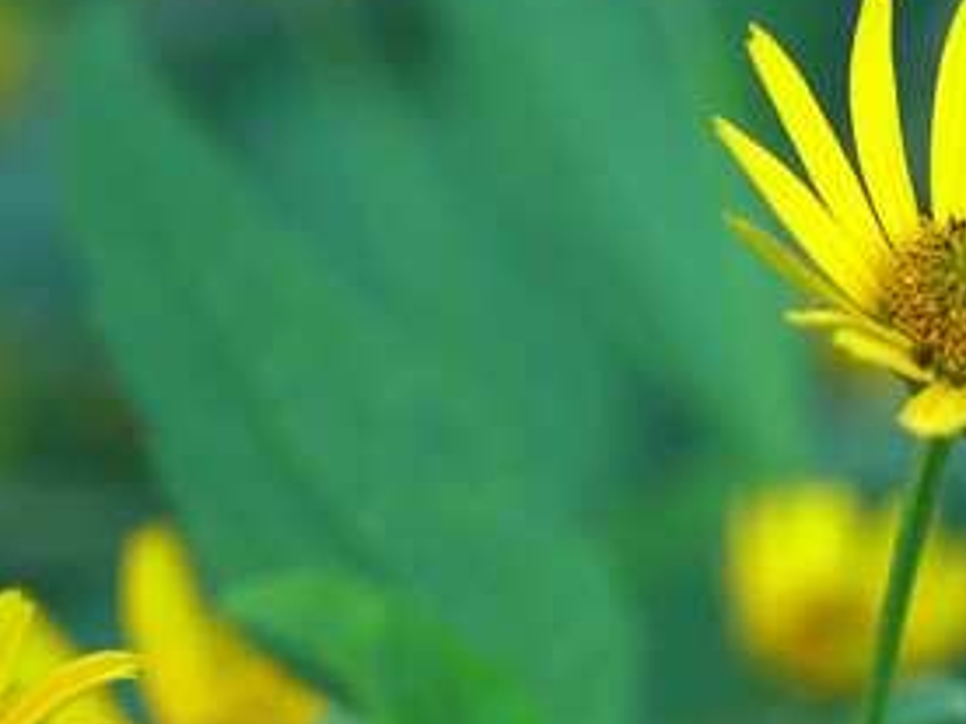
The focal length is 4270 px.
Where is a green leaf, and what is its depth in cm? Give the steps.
Location: (330, 407)
Edges: (71, 57), (624, 715)
Size in pixels = sqrt((624 - 71)^2 + (715 - 57)^2) = 860 px
Actual size: about 10.1 cm
Distance from the camera = focal length * actual size / size in pixels = 4270 * 10.1 / 860 = 50.1 cm
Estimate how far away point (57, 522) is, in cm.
73.7
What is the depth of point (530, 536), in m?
0.50
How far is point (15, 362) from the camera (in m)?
0.81
